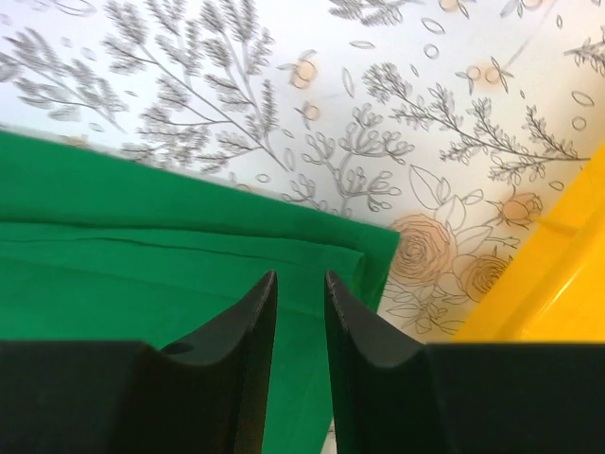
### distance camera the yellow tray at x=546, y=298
The camera is 133 millimetres from the yellow tray at x=546, y=298.

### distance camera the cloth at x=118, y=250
The camera is 206 millimetres from the cloth at x=118, y=250.

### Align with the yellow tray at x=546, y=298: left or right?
From what I can see, right.

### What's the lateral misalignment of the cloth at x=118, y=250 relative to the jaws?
Probably 101 millimetres left.

